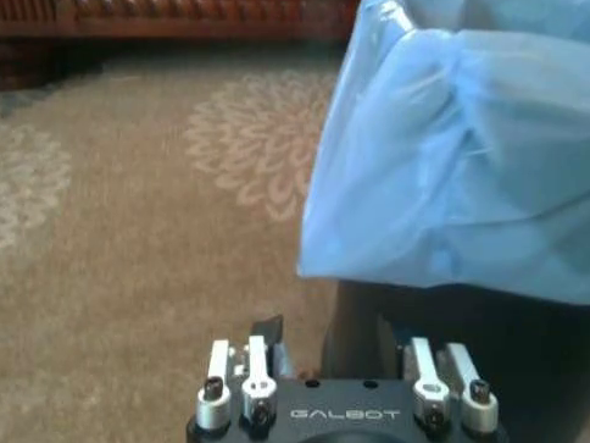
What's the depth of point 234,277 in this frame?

18.7 inches, roughly.

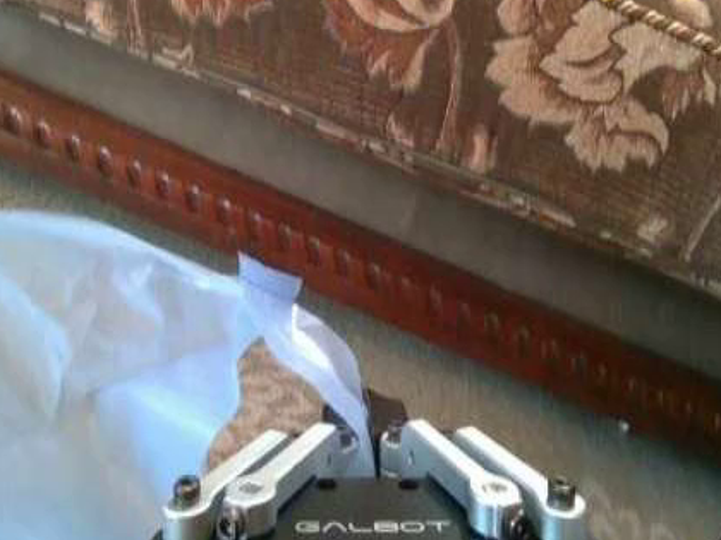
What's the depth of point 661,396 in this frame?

29.8 inches, roughly.

